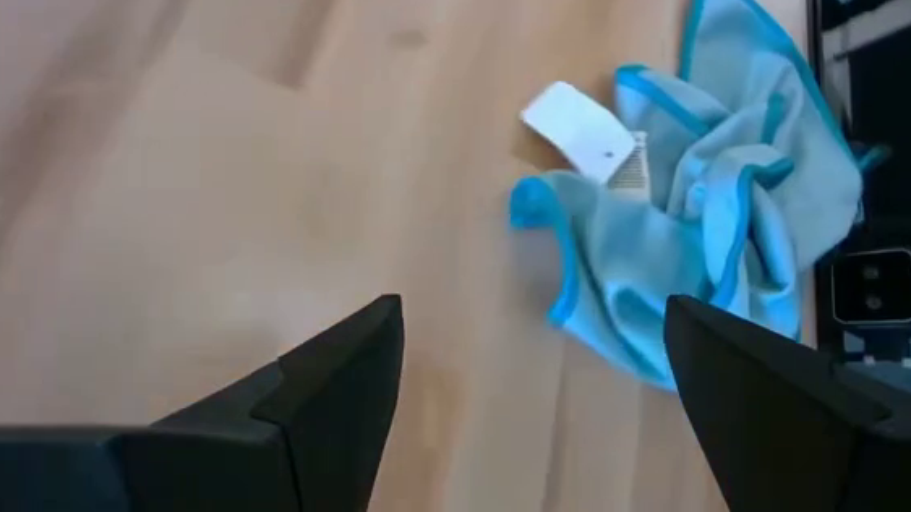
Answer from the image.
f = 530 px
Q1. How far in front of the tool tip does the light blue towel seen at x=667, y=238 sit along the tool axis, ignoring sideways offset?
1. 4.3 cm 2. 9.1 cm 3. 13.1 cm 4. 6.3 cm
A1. 3

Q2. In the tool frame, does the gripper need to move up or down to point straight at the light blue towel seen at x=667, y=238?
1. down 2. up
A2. 1

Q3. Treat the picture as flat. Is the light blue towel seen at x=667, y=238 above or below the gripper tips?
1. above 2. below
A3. 1

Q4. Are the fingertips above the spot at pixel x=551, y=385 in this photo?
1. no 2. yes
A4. 2

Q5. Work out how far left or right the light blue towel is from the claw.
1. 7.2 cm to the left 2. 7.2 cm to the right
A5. 2

